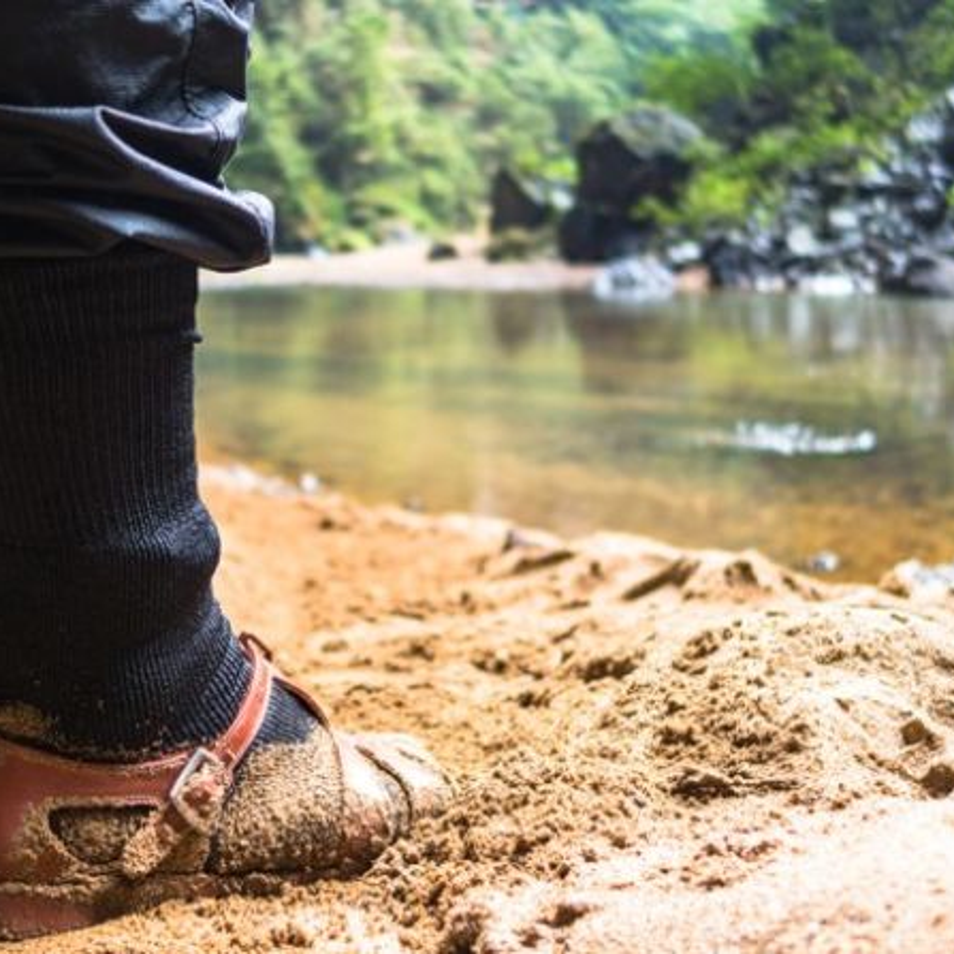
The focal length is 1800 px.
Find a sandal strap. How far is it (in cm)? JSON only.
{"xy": [201, 775], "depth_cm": 81.3}
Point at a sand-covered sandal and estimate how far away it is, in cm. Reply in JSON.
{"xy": [159, 820], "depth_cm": 80.1}
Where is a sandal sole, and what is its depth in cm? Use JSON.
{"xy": [65, 908], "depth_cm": 78.8}
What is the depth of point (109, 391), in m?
0.76
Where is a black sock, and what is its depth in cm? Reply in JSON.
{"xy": [88, 506], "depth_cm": 76.6}
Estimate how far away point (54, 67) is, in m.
0.71
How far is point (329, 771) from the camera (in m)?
0.85
